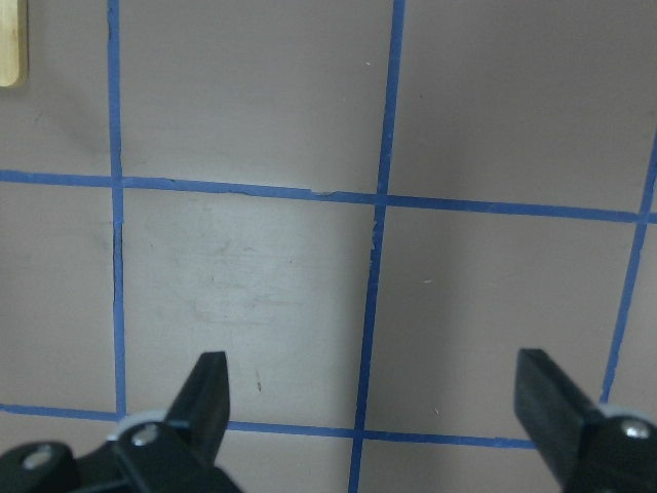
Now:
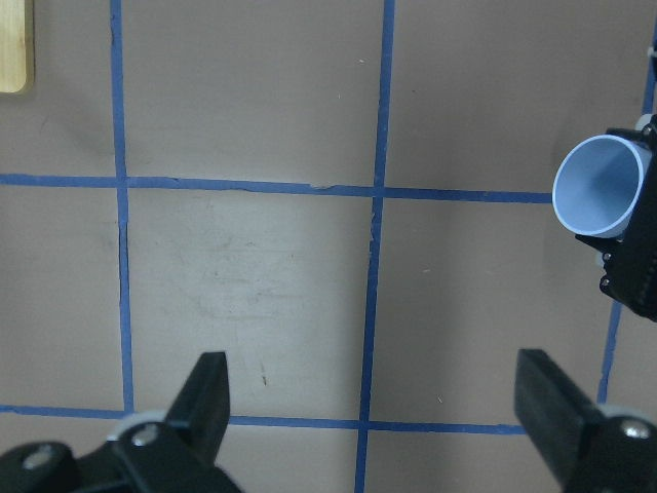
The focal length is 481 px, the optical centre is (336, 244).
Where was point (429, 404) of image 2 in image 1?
[426, 415]
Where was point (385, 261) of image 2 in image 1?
[386, 270]
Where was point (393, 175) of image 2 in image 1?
[397, 182]
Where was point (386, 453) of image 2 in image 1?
[381, 462]
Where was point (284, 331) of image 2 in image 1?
[281, 338]
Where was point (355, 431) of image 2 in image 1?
[350, 440]
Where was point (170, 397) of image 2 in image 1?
[164, 401]
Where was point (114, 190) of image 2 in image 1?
[109, 190]
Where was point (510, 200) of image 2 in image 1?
[517, 212]
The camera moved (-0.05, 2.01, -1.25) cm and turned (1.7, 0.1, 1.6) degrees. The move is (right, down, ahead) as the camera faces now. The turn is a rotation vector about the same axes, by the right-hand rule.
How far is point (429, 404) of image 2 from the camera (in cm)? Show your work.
Same point in image 1: (426, 415)
Lens distortion: small
Without the rotation = (426, 415) rotated by (-1.7, -0.1, -1.6) degrees = (431, 429)
Shift in y = 429 - 404 = 25 px
Pixels from centre = 429 - 244 = 185 px
Depth = (focal length · move down - pixels from centre · move ahead) / shift = (481 · 2.01 - 185 · (-1.25)) / 25 = (966.81 - (-231.25)) / 25 = 1198.06 / 25 = 47.9 cm
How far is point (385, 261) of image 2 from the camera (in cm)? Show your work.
Same point in image 1: (386, 270)
Lens distortion: small
Without the rotation = (386, 270) rotated by (-1.7, -0.1, -1.6) degrees = (386, 283)
Shift in y = 283 - 261 = 22 px
Pixels from centre = 283 - 244 = 39 px
Depth = (focal length · move down - pixels from centre · move ahead) / shift = (481 · 2.01 - 39 · (-1.25)) / 22 = (966.81 - (-48.75)) / 22 = 1015.56 / 22 = 46.2 cm
